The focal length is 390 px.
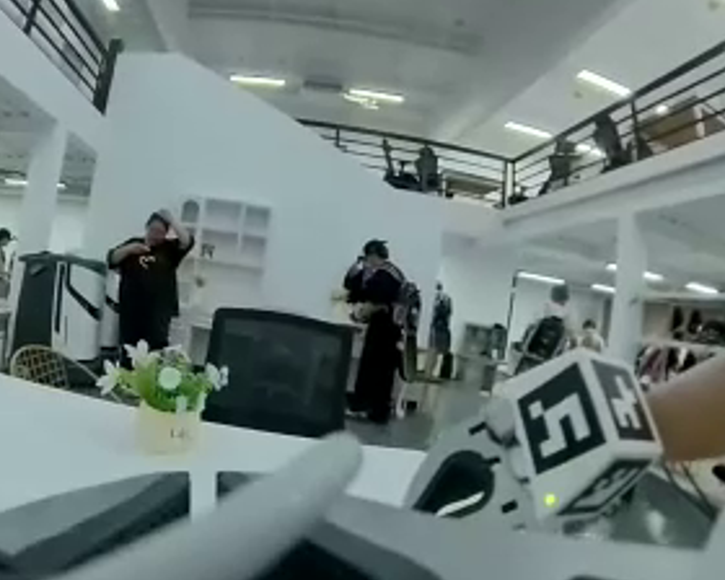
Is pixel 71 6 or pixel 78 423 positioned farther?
pixel 71 6

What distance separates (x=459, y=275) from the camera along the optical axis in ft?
20.005

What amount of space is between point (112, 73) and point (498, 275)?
6.058 meters

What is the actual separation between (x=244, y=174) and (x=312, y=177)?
2.409 feet

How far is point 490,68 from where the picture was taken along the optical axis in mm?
6424

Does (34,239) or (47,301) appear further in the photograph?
(34,239)

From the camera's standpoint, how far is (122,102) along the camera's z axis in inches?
138.04

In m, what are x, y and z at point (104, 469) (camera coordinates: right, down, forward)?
(-0.368, 0.290, 0.476)

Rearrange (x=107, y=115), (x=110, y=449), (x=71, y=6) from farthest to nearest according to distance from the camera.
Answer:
(x=107, y=115)
(x=71, y=6)
(x=110, y=449)

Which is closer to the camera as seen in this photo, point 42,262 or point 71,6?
point 42,262

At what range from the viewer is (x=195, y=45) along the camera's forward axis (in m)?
6.212

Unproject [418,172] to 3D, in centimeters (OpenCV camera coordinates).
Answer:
(91.5, -180.0, 625.9)

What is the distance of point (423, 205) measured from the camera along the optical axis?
4868 millimetres

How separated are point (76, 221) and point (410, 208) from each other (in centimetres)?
451.4

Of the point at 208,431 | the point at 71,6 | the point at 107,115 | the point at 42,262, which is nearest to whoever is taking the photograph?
the point at 208,431

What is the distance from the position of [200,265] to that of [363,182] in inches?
80.43

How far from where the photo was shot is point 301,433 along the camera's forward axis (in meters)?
1.208

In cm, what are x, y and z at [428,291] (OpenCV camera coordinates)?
(76.9, 1.6, 483.4)

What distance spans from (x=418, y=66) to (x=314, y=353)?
23.580 ft

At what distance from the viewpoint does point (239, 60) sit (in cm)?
675.8

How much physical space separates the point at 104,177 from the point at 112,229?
0.613 meters

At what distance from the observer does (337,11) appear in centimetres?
585.8

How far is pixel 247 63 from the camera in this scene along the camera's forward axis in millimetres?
6857
